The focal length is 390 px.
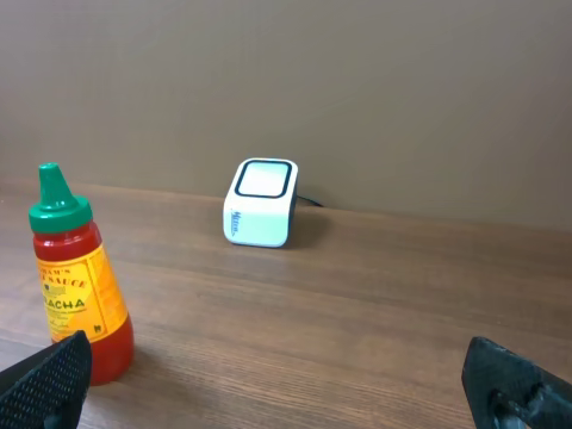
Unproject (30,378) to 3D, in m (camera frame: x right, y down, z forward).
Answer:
(-0.048, 0.031, 0.071)

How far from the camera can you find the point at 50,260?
0.869 ft

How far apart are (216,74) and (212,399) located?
1.550 ft

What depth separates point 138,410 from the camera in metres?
0.295

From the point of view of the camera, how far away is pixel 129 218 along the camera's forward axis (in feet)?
1.986

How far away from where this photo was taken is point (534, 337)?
1.213 feet

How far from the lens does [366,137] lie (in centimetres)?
58.3

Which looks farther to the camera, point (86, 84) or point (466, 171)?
point (86, 84)

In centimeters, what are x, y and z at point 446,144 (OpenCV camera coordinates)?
(23.0, -10.0, 55.9)

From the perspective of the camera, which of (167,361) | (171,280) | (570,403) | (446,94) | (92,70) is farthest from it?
(92,70)

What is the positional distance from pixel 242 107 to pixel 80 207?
390 mm

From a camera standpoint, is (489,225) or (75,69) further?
(75,69)

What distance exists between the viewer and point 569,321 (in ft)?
1.284

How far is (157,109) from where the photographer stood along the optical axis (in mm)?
648

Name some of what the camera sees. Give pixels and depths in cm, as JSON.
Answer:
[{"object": "plain beige-brown wall", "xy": [437, 97], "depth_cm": 53.6}]

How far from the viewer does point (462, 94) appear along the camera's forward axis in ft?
1.728

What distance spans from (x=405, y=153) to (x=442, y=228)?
0.125m

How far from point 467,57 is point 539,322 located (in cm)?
33.5
